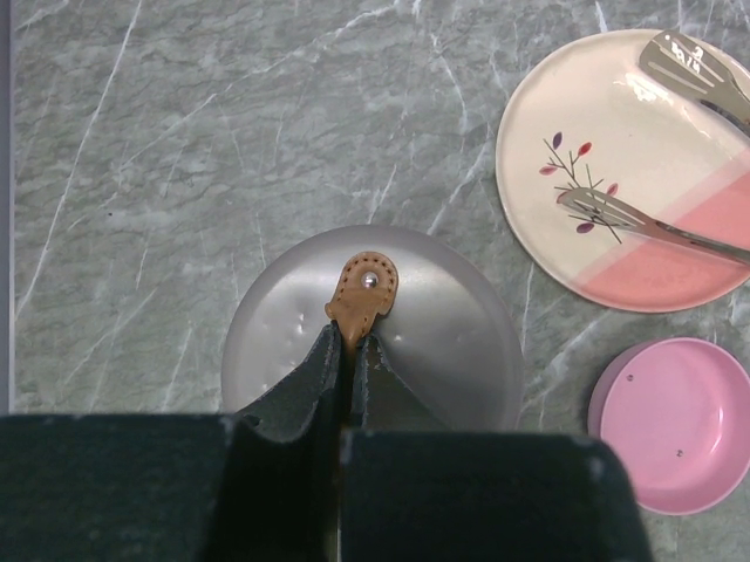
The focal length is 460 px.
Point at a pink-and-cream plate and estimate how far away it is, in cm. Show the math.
Location: (587, 122)
Opposite edges: (622, 31), (622, 308)
Size in the image = 308 - 31 = 277 px
True size ~ 20.7 cm
Distance from the camera = focal length * true size / size in the image = 460 * 20.7 / 277 = 34.4 cm
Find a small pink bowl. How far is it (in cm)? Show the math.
Location: (670, 401)
Opposite edges: (669, 340), (669, 513)
Size in the image = 513 - 340 = 173 px
True size ~ 11.0 cm
Distance from the camera = focal length * true size / size in the image = 460 * 11.0 / 173 = 29.2 cm
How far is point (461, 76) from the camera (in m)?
0.350
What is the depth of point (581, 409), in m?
0.319
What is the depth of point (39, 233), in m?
0.343
